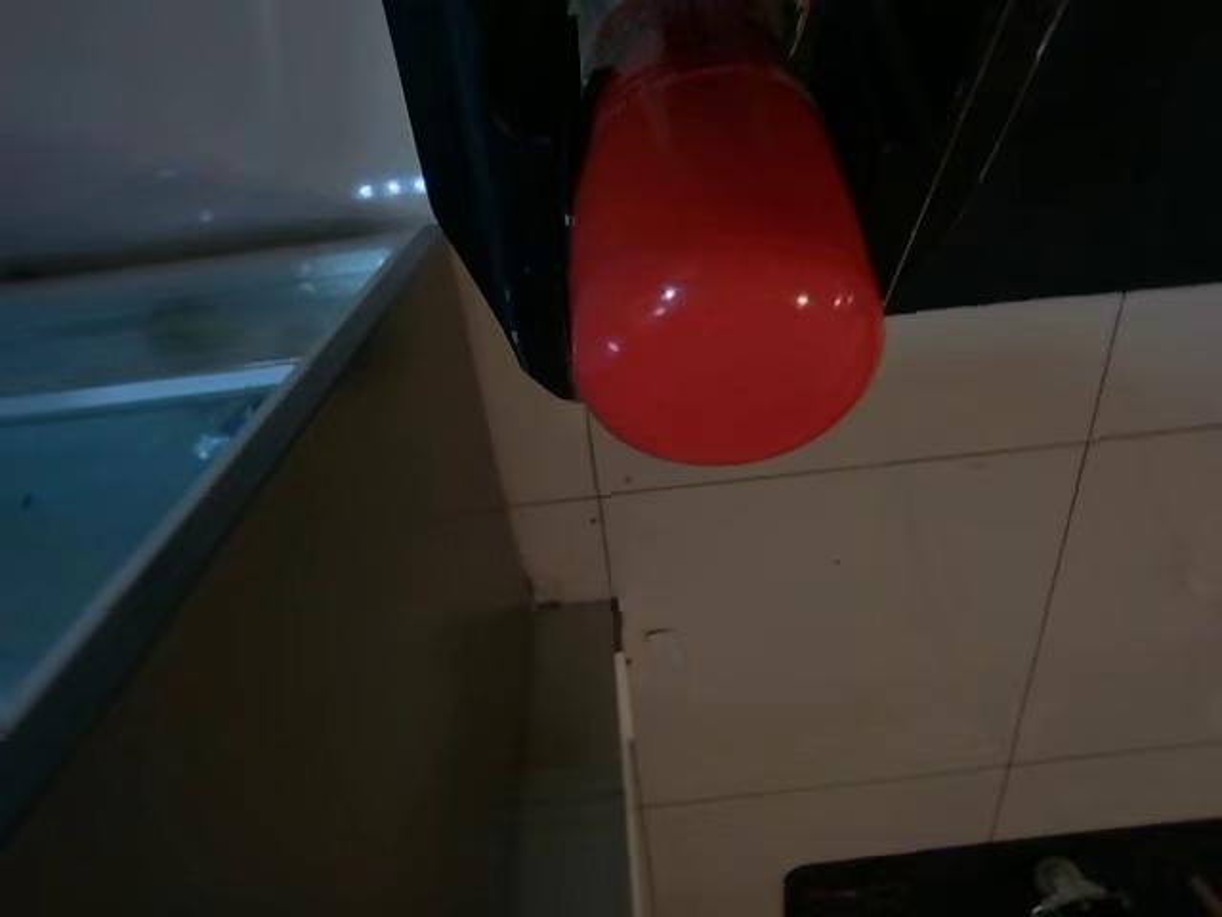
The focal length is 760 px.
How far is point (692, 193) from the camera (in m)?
0.062
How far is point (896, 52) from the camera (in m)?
0.068
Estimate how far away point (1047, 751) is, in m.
0.911
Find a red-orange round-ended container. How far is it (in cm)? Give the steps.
Pixel: (728, 310)
Edge pixels: (571, 232), (860, 232)
Size in pixels = 860 - 571 = 289 px
True size ≈ 2.5 cm
Depth = focal length · true size / size in pixels = 760 · 2.5 / 289 = 6.6 cm
